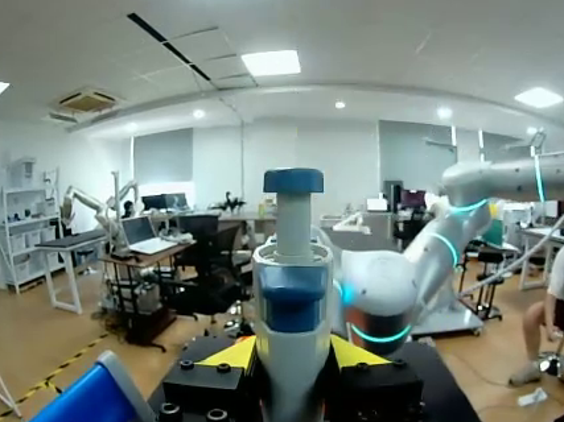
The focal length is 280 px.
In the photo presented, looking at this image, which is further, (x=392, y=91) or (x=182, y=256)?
(x=392, y=91)

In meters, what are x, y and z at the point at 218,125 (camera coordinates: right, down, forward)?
(-1.275, -1.728, 5.389)

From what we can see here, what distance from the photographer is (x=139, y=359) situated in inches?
65.30

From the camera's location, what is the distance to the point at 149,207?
554.6cm

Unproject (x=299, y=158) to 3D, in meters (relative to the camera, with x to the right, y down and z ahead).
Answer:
(0.319, -0.983, 5.220)

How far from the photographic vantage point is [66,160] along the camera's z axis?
13.106 ft

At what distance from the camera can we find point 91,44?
178.1 centimetres

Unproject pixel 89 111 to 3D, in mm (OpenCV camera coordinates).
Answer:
(-2994, -1617, 3421)

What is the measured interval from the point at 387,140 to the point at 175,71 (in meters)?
3.997

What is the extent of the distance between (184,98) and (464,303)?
4.456 metres

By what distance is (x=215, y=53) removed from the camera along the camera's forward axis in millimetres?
2545

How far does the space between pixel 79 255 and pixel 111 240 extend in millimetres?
2506

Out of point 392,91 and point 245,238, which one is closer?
point 392,91

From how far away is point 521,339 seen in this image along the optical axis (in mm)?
1536

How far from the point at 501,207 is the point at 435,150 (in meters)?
2.146

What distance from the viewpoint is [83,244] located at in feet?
8.006

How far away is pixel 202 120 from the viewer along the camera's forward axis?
16.263 feet

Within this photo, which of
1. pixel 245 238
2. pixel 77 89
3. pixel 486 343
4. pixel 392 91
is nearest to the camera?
pixel 486 343

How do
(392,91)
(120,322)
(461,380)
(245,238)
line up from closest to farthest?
(461,380), (120,322), (392,91), (245,238)

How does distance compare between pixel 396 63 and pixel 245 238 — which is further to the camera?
pixel 245 238

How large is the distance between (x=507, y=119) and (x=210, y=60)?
187.12 inches

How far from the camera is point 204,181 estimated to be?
5524 millimetres

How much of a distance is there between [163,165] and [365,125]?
4.219m
